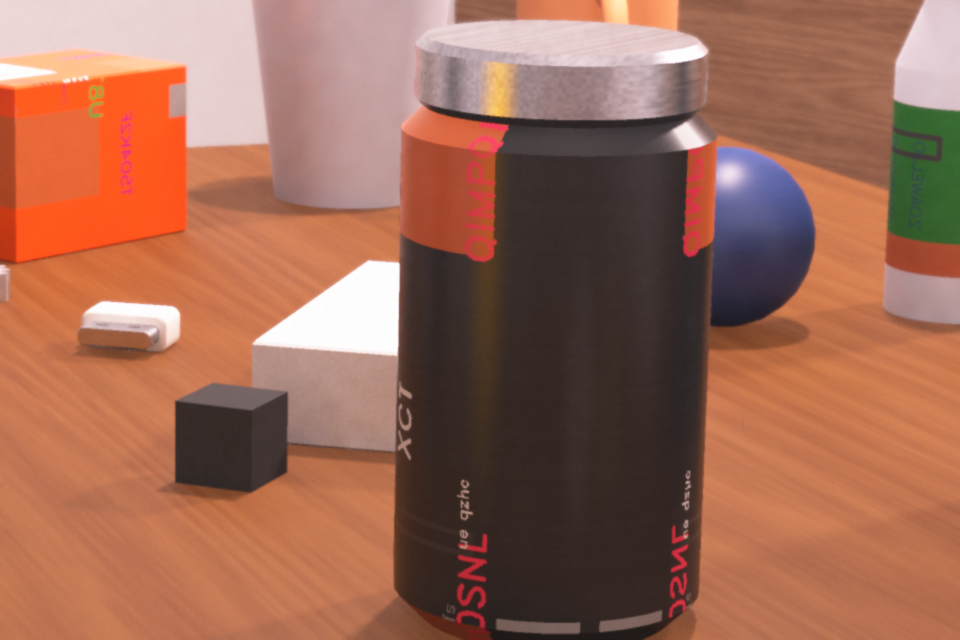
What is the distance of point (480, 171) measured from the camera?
0.619m

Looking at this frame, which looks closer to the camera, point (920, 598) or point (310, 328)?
point (920, 598)

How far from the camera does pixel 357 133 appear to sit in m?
1.132

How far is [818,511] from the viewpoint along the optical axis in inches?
29.67

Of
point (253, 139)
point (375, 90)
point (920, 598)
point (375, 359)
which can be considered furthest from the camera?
point (253, 139)

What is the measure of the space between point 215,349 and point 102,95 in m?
0.169

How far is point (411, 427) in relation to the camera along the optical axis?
646 mm

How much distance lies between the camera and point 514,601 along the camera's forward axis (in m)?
0.636

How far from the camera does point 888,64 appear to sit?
489.4cm

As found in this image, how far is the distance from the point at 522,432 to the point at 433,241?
44 mm

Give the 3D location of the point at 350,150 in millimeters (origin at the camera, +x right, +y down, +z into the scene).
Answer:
(-49, -64, 1134)

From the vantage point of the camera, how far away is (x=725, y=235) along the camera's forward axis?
3.035 ft

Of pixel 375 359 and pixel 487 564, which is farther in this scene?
pixel 375 359

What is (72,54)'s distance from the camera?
1094mm

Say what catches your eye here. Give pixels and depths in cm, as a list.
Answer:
- plug [129,327]: 89.8 cm
- box [89,152]: 104.5 cm

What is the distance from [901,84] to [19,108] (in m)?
0.294

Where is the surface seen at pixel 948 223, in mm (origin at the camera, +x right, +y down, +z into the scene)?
(149, -31, 962)

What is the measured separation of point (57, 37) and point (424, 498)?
437.5cm
